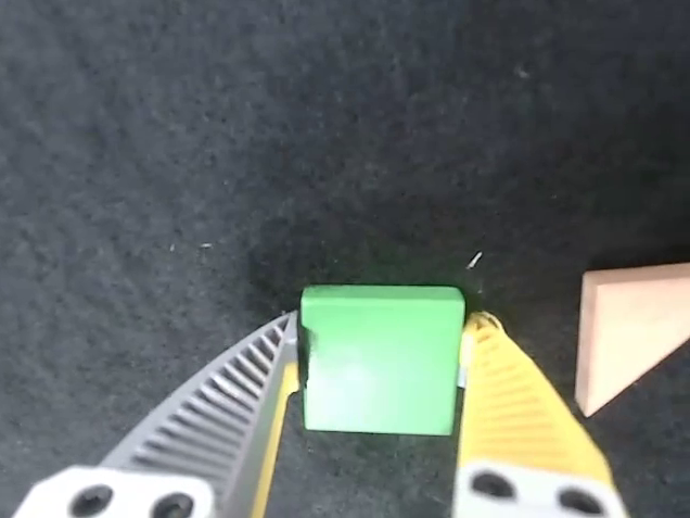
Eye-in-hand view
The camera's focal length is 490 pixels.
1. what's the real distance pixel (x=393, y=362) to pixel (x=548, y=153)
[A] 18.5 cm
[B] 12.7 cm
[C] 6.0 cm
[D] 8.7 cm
[C] 6.0 cm
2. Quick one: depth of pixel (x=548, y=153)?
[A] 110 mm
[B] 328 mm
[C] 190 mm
[A] 110 mm
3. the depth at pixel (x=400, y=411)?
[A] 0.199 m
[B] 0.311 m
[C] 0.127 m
[C] 0.127 m
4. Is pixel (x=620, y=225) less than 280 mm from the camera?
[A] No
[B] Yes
[B] Yes
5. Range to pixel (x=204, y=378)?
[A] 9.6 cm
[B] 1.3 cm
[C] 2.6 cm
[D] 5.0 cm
[A] 9.6 cm
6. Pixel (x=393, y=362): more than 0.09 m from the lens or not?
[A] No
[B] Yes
[B] Yes
